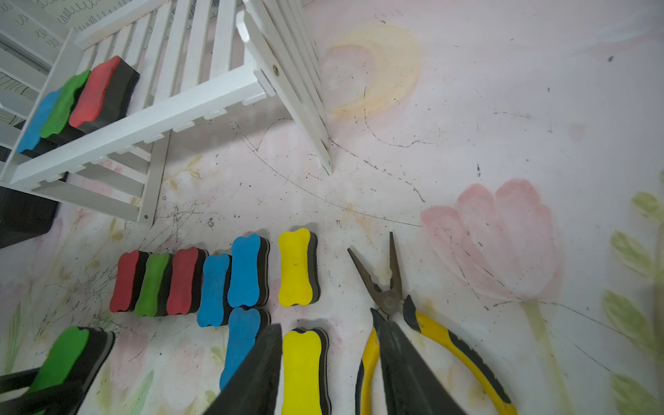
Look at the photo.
Q1. Give the fingertip-relative position of the yellow eraser at pixel column 305, row 343, gripper frame. (in metres) Roughly is fine. Positive means right and up and forward.
A1. -0.02, -0.11, 0.07

Q2. Must the end effector translate rightward to align with the yellow-topped shelf eraser at pixel column 301, row 288? Reply YES or NO.
A2. NO

Q3. Exercise: find the lateral displacement from the fingertips to the blue eraser at pixel column 215, row 309. (in metres) Roughly is fine. Use signs: + is right.
A3. -0.12

Q4. How far do I shift left or right to line up with the pliers? (in metres) Roughly is fine. Use signs: + is right.
A4. 0.05

